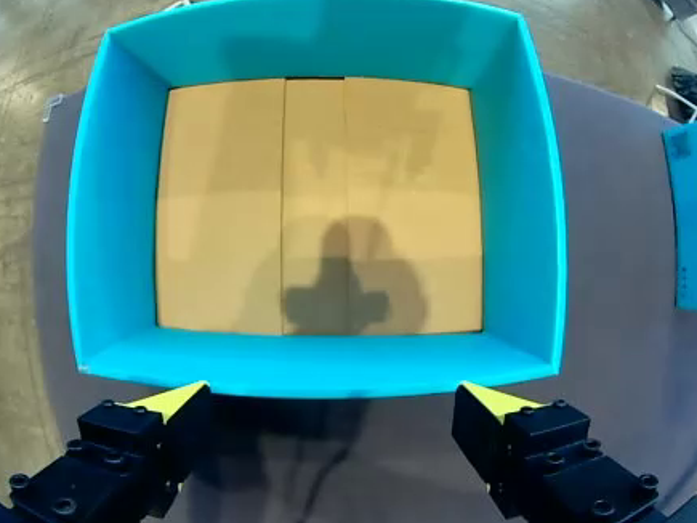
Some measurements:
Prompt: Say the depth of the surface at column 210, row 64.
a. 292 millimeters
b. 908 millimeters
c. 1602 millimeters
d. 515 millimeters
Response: a

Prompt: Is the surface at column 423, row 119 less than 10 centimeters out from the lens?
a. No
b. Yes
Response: a

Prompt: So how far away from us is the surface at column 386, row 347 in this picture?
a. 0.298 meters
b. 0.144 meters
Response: a

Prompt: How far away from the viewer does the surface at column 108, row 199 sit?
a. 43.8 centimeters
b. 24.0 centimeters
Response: b

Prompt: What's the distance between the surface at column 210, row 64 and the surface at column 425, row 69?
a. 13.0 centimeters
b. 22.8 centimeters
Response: b

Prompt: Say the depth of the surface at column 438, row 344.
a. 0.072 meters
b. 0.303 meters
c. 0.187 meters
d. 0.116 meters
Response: b

